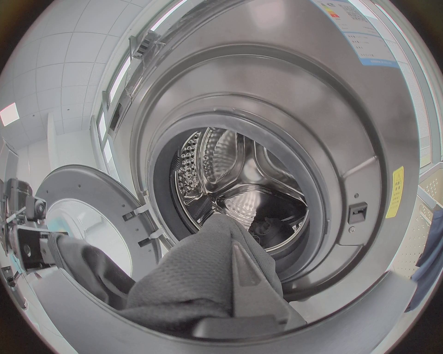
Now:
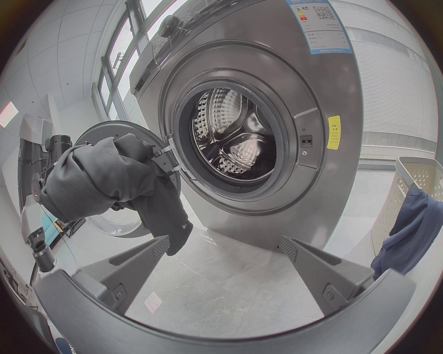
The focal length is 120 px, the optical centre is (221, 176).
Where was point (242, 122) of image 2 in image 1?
[239, 170]
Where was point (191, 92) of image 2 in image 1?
[166, 134]
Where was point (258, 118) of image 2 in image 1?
[258, 164]
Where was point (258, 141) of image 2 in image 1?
[258, 192]
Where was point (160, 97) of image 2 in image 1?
[132, 140]
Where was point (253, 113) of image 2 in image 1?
[252, 158]
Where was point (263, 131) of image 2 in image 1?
[263, 181]
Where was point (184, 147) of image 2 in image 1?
[163, 208]
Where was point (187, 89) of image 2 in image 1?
[161, 130]
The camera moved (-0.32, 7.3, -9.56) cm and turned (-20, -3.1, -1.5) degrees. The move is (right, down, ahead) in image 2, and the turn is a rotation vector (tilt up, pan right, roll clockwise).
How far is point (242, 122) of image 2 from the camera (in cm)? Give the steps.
Match in image 1: (239, 170)
Lens distortion: small
Corrected for the turn = (239, 170) rotated by (20, 3.1, 1.5) degrees = (248, 126)
Shift in x = 248 - 242 = 6 px, too small to triangulate
Depth ≈ 49.6 cm
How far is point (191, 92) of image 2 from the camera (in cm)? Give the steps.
Match in image 1: (166, 134)
Lens distortion: too large to triangulate
Depth ≈ 23.0 cm
